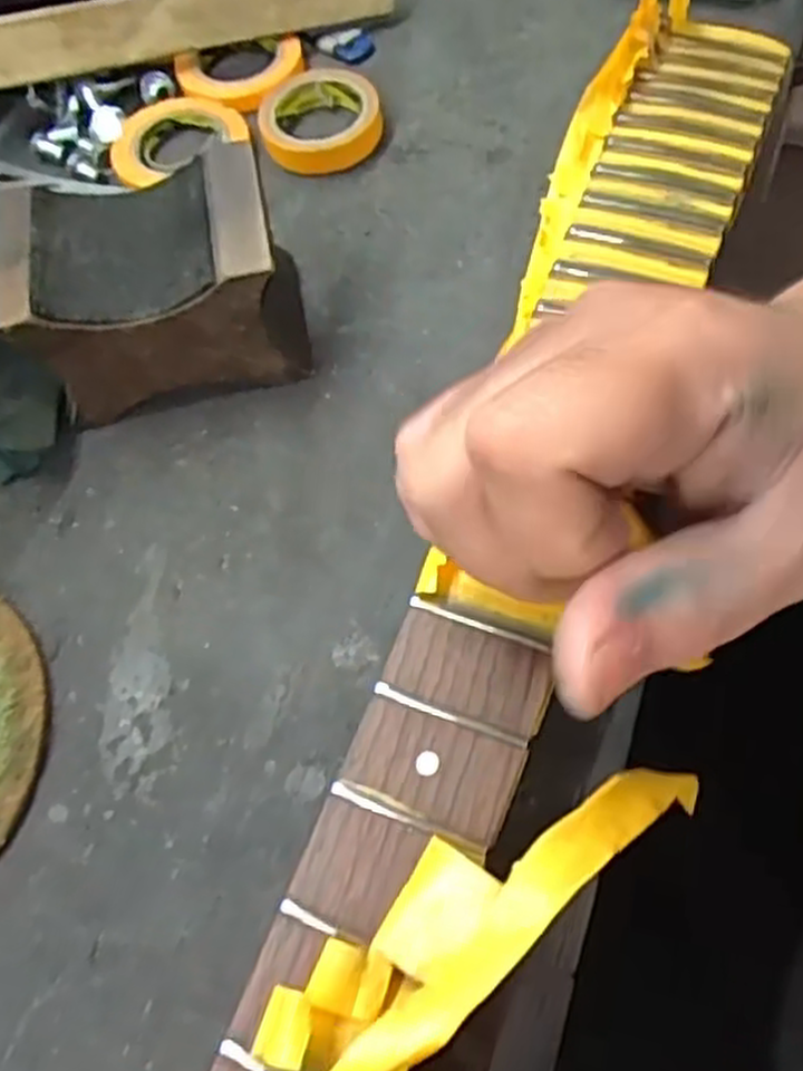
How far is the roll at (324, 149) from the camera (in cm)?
38.4
